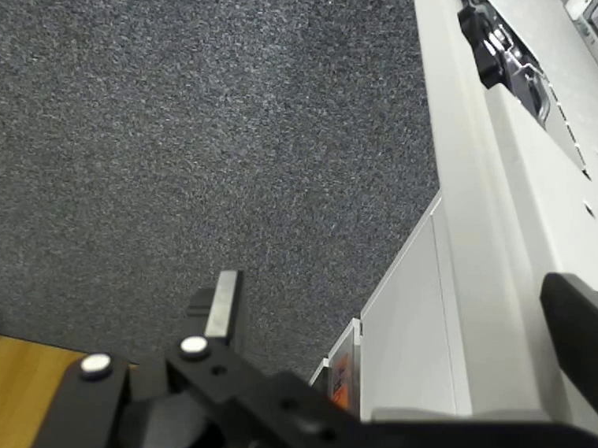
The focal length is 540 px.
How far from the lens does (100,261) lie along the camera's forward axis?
2.180m

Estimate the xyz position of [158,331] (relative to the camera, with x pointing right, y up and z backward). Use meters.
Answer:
(-0.662, -0.509, -2.520)

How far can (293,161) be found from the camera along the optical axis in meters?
1.709

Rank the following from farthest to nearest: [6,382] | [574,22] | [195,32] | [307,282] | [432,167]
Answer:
[6,382] → [307,282] → [432,167] → [195,32] → [574,22]

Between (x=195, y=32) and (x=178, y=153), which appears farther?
(x=178, y=153)

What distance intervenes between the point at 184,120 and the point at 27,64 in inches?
18.49

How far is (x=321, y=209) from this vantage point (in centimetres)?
184.7

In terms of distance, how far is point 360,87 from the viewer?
149.6 centimetres

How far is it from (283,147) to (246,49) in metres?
0.337

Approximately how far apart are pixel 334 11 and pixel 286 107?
31.5 cm

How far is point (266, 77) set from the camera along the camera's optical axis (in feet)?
4.924

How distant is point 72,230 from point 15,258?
375 millimetres

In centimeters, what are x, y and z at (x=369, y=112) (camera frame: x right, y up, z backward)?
(20.2, 31.9, -155.3)

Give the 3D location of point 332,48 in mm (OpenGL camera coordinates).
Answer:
(88, 462, -1421)

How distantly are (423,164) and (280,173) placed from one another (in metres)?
0.450

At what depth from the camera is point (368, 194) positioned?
5.821 ft

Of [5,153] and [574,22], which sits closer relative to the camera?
[574,22]

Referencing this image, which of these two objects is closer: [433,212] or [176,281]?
[433,212]

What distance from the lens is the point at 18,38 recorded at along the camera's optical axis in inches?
58.21

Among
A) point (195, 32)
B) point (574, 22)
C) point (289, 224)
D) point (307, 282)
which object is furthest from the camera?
point (307, 282)

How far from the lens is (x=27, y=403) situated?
2.517 meters

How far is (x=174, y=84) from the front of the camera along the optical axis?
1540mm

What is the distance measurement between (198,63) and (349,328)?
4.312 ft
